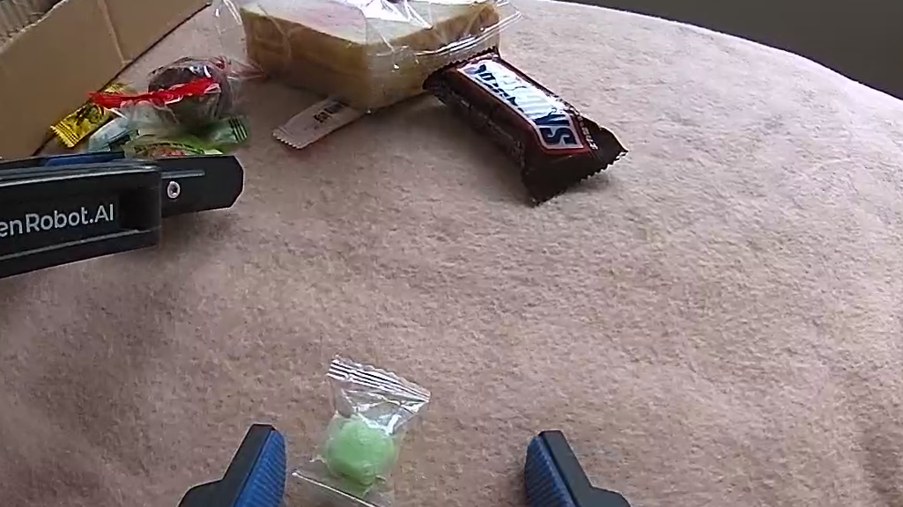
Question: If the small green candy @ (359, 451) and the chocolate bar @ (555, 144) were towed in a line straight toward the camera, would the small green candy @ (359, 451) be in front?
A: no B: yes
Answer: B

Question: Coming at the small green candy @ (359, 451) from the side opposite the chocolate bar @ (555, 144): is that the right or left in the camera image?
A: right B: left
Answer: B

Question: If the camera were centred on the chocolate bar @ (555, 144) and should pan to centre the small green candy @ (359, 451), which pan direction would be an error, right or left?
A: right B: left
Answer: A

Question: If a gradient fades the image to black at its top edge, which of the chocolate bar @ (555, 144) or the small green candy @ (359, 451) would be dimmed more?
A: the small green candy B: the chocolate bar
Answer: B

